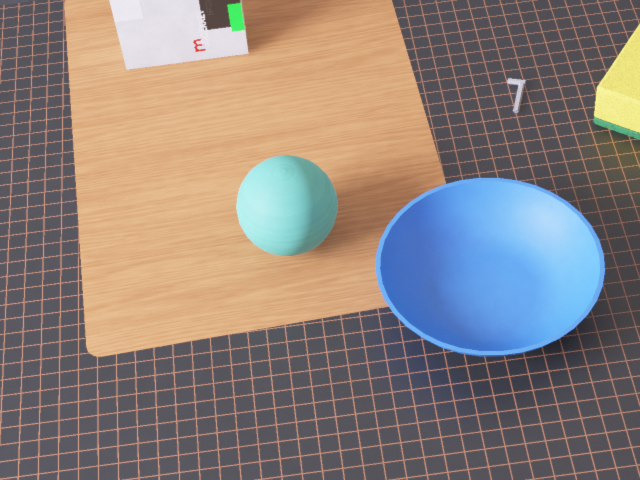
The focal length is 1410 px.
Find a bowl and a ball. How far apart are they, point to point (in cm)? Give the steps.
Bowl: pixel (490, 266), depth ≈ 95.0 cm
Ball: pixel (287, 205), depth ≈ 92.4 cm
Difference across the image ≈ 14.2 cm
Depth difference = 95.0 - 92.4 = 2.6 cm
Straight-line distance = √(difference across the image² + depth difference²) = √(14.2² + 2.6²) = 14.4 cm
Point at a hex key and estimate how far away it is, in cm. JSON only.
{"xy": [519, 92], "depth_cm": 105.4}
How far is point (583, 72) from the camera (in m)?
1.07
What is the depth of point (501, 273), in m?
0.94
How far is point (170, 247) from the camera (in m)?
0.99
